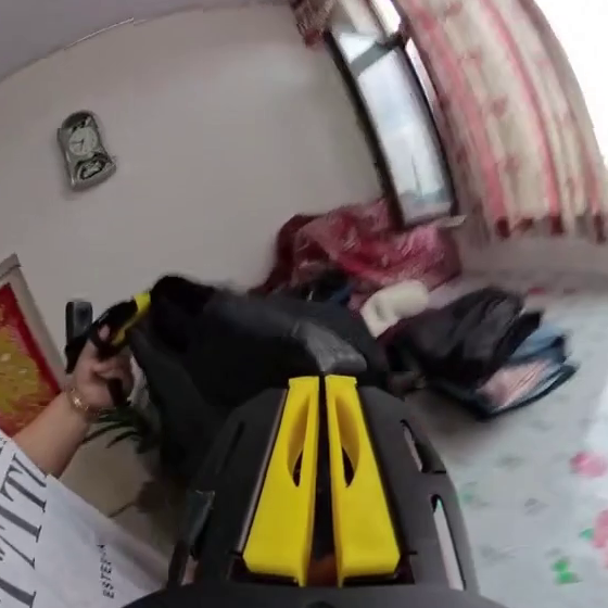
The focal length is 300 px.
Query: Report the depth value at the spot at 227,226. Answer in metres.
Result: Approximately 1.85 m.
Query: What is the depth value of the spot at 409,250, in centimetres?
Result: The camera is 173 cm from the spot at 409,250.
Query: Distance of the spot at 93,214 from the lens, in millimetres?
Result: Looks like 1562 mm.
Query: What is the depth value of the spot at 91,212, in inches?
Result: The spot at 91,212 sits about 61 in away.
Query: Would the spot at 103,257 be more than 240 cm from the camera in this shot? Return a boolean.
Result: False
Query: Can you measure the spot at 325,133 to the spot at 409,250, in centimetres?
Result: It's about 100 cm.
